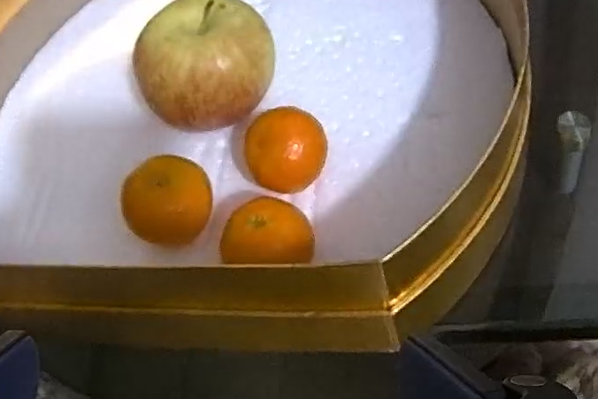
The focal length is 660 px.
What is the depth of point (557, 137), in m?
0.371
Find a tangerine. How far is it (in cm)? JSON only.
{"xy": [164, 200], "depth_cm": 32.6}
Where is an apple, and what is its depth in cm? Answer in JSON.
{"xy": [205, 61], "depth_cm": 32.3}
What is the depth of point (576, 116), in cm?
37.7
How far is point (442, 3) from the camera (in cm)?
37.3
